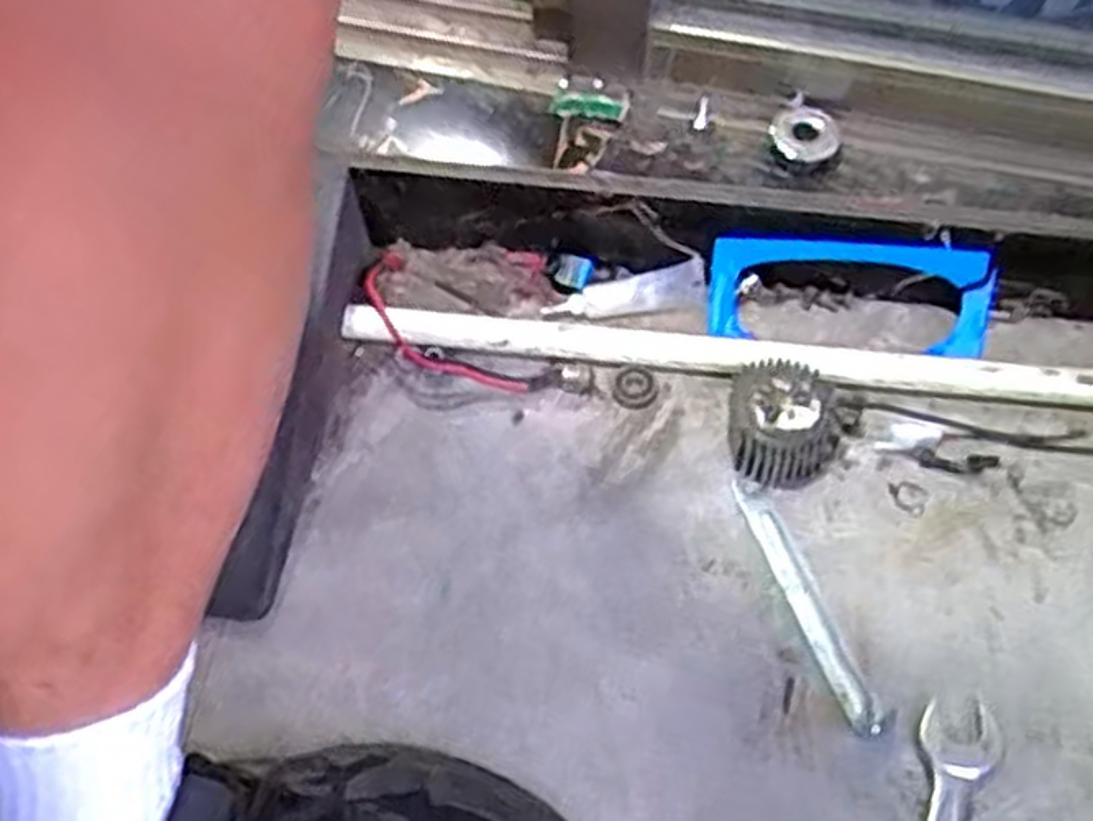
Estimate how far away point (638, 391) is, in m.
0.638
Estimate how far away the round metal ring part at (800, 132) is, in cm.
62.4
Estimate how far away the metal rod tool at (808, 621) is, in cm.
57.2
